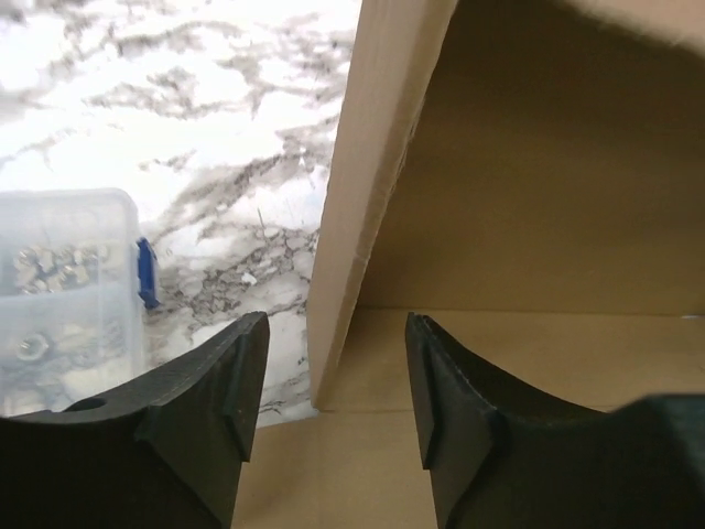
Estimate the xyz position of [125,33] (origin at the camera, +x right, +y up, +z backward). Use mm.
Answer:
(-155, 159, -287)

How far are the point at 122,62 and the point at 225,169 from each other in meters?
0.103

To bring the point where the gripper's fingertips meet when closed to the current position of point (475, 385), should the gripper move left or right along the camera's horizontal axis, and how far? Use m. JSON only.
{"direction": "right", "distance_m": 0.030}

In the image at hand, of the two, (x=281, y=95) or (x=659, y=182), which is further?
(x=281, y=95)

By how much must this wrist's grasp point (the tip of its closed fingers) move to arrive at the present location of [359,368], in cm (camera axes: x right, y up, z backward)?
(0.9, -3.4, -8.2)

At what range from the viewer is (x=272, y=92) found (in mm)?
294

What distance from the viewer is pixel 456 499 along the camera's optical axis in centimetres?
8.6

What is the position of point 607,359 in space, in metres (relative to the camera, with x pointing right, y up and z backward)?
(0.158, -0.057, -0.269)

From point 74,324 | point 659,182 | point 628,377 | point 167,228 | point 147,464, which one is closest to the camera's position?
point 147,464

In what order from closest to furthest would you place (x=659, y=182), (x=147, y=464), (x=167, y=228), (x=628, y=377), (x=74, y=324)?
(x=147, y=464) < (x=659, y=182) < (x=74, y=324) < (x=167, y=228) < (x=628, y=377)

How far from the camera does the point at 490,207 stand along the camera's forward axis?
0.598 feet

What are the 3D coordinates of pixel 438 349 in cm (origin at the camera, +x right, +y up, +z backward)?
(2.0, -2.0, -10.7)

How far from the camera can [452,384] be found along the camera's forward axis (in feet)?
0.295

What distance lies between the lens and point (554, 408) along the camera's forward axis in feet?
0.230

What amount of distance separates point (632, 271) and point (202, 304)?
23.6cm

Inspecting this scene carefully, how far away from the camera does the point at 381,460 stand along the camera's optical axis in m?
0.215

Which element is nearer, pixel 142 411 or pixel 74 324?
pixel 142 411

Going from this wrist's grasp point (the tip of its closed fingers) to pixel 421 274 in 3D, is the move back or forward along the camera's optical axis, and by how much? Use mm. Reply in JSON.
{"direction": "forward", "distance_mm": 73}

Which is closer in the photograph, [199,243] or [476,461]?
[476,461]

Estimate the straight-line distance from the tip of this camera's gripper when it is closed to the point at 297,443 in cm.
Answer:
9.4

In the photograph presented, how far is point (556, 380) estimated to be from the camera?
255 millimetres

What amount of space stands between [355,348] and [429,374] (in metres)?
0.122

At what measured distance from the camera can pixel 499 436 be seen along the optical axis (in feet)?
0.198

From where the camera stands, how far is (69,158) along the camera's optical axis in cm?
24.5

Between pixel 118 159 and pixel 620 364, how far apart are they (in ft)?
1.087

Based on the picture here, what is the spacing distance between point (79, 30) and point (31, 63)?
39mm

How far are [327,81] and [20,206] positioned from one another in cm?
20.5
